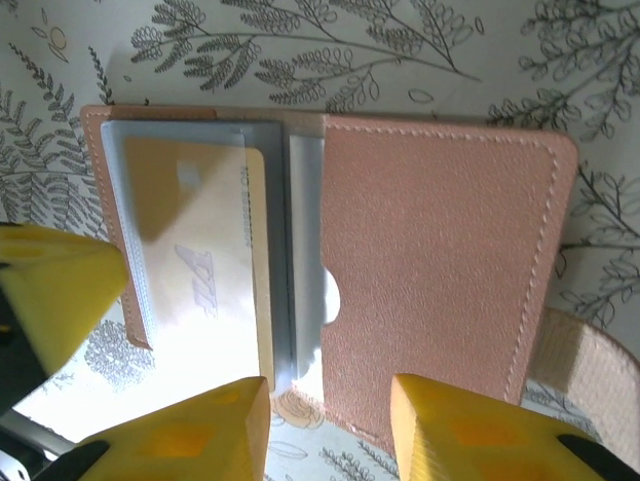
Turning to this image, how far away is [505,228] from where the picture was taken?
92 mm

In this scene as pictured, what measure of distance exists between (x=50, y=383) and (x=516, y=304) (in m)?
0.28

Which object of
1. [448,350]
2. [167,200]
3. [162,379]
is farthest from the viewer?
[162,379]

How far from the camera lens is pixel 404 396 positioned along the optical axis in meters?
0.08

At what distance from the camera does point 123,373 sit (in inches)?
8.25

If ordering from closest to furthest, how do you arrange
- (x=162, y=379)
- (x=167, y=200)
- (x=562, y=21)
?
(x=562, y=21)
(x=167, y=200)
(x=162, y=379)

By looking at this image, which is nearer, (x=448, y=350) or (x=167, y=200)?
(x=448, y=350)

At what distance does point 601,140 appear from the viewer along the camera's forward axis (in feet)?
0.30

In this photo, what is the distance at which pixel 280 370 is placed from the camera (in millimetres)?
138

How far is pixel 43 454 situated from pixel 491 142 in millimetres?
367

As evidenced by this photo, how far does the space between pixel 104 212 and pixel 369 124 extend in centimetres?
12.4

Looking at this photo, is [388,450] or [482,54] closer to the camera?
[482,54]

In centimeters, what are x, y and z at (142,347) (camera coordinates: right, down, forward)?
(-8.2, 5.0, 18.6)

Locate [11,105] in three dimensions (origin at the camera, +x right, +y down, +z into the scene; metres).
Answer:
(-0.130, -0.057, 0.170)

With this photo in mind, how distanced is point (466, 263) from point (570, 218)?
2.9cm

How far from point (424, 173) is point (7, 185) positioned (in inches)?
7.82

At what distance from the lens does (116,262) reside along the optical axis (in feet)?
0.45

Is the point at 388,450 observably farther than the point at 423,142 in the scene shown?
Yes

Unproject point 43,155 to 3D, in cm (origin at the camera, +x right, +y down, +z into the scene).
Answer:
(-11.9, -3.7, 17.3)

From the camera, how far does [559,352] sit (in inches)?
4.26

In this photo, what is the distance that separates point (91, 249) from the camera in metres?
0.13

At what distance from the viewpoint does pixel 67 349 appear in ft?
0.39
